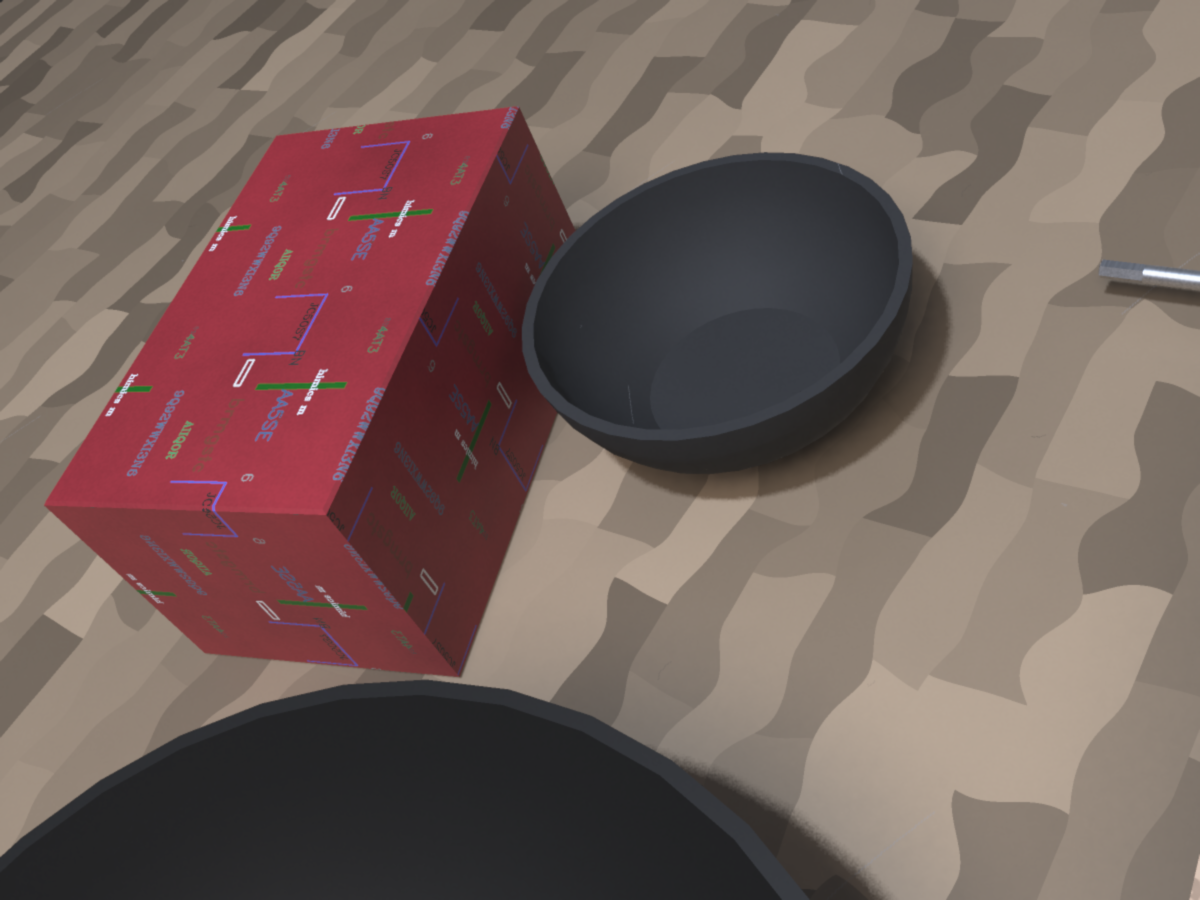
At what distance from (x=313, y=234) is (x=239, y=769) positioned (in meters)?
0.14

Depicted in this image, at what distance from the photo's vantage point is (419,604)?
281 millimetres

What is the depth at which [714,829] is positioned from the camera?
189 mm

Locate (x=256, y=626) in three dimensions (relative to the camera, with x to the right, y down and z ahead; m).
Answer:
(-0.083, 0.043, 0.305)

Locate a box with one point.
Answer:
(337, 402)

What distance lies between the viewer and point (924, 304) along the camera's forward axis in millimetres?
324

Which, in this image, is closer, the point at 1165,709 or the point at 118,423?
the point at 1165,709

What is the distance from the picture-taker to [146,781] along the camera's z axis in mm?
232

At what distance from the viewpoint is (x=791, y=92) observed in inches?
15.73

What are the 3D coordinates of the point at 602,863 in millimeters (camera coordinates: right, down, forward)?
(0, 72, 218)

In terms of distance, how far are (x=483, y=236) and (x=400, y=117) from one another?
18.6cm

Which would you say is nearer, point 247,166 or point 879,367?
point 879,367

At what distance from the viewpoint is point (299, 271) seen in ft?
1.00

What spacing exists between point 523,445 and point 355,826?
0.12m

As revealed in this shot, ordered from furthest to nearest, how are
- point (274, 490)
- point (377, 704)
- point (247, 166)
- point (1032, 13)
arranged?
point (247, 166) > point (1032, 13) > point (274, 490) > point (377, 704)

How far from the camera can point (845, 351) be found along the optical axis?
0.32 metres

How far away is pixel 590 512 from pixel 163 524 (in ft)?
0.33

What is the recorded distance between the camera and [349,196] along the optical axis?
12.58 inches
